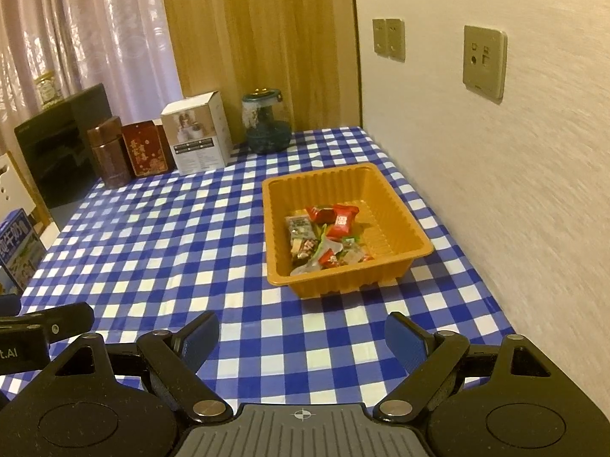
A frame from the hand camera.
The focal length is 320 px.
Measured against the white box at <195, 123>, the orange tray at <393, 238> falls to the right in the image.
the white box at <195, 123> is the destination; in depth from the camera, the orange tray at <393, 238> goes farther
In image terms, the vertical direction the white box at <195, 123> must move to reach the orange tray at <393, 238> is down.
